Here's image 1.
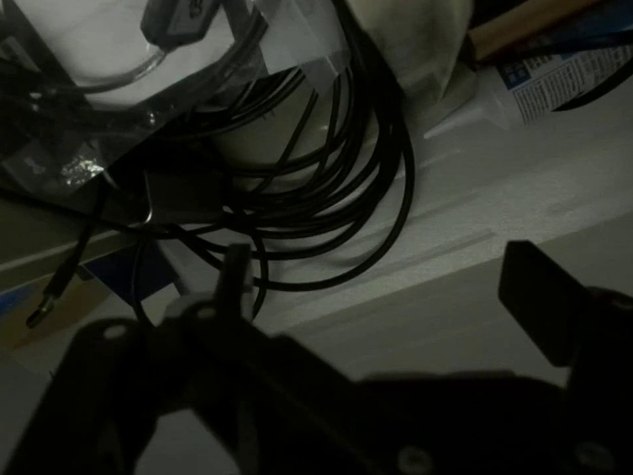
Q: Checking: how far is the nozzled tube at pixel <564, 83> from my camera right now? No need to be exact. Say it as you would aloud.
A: Twenty-five centimetres.
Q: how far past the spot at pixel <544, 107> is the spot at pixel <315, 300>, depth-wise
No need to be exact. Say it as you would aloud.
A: Twelve centimetres.
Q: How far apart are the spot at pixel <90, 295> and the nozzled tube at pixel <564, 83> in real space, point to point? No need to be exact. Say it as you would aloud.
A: Thirty-three centimetres.
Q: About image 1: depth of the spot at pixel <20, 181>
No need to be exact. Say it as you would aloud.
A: Twenty-one centimetres.
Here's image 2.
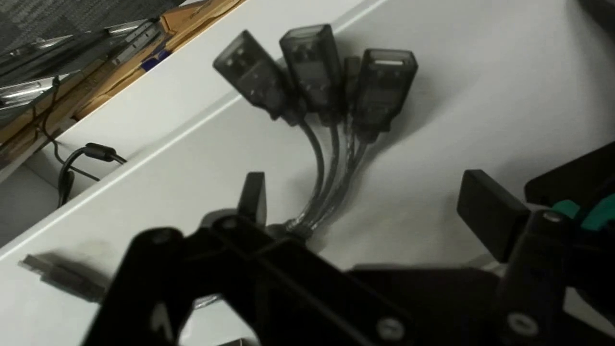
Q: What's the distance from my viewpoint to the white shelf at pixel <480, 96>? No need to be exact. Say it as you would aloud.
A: Seventeen centimetres.
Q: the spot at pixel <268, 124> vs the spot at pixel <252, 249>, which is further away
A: The spot at pixel <268, 124>.
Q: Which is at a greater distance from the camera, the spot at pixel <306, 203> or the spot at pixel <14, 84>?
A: The spot at pixel <14, 84>.
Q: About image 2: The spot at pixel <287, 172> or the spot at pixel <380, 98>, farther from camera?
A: The spot at pixel <287, 172>.
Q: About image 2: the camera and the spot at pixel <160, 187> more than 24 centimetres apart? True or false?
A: False.
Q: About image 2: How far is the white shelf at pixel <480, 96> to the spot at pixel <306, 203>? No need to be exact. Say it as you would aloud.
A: Ten centimetres.
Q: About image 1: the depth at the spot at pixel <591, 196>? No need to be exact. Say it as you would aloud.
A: Thirty-one centimetres.
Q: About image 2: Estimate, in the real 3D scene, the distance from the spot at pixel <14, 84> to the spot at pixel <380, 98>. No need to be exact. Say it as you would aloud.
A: Seventy-three centimetres.
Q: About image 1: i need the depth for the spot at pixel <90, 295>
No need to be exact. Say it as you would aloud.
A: Thirty-four centimetres.
